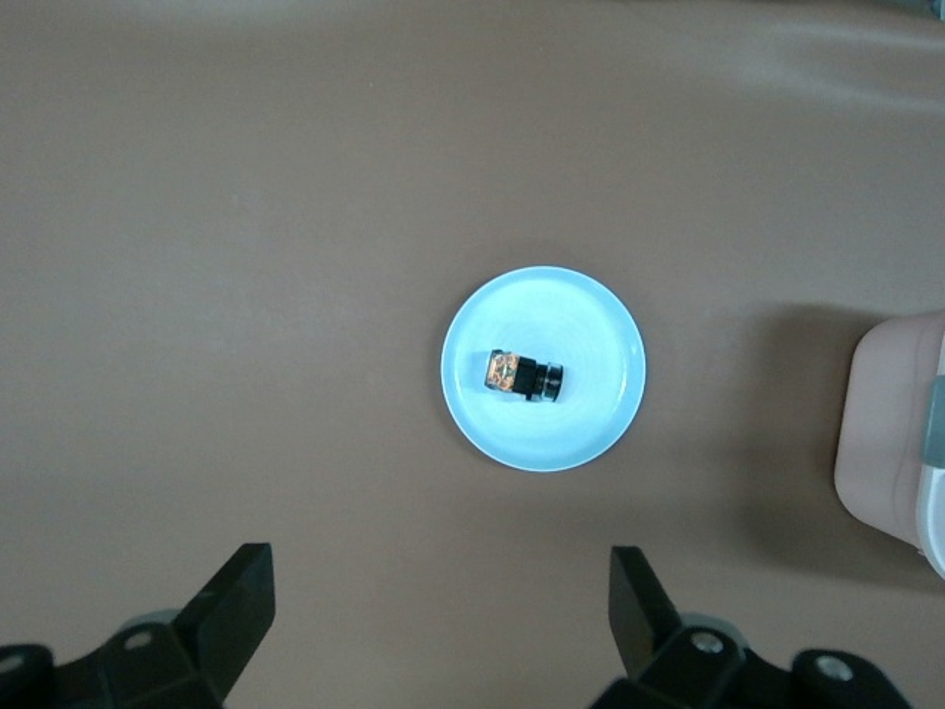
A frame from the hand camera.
What move in the plane perpendicular to the gripper's axis makes the tool tip face the blue plate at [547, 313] head-on? No need to be exact. Tell me briefly.
Adjust 74 mm to the right and 73 mm up.

Quick one: depth of the blue plate? No need to be exact. Tell me briefly.
Close to 532 mm.

